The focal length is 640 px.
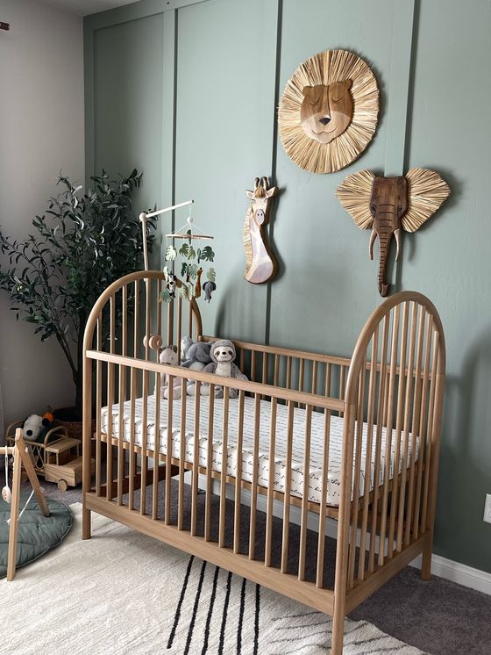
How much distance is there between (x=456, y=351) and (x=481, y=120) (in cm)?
81

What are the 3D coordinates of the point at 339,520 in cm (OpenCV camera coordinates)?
(26, 54, 178)

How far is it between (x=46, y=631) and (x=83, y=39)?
2.97 meters

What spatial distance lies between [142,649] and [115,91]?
271 centimetres

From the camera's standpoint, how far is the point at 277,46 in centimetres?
269

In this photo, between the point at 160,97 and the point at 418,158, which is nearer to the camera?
the point at 418,158

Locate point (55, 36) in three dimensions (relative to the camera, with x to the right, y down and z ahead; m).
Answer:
(-1.01, -1.54, 3.40)

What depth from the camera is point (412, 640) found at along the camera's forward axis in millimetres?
1978

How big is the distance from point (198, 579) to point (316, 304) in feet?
3.83

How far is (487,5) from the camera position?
215 cm

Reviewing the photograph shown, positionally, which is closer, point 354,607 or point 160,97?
point 354,607

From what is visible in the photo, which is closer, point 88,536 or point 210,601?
point 210,601

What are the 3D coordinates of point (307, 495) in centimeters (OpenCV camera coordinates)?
(18, 49, 186)

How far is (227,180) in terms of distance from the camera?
295cm

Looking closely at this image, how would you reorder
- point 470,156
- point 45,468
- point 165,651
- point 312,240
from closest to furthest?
point 165,651 → point 470,156 → point 312,240 → point 45,468

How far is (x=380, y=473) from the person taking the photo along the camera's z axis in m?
1.98

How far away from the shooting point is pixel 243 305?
2943mm

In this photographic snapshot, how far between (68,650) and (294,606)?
721 millimetres

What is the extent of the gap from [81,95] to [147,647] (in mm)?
2849

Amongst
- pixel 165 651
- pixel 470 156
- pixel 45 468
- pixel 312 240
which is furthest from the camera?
pixel 45 468

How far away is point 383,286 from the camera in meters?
2.43

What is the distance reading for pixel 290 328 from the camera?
109 inches

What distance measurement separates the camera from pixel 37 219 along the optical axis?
3412mm
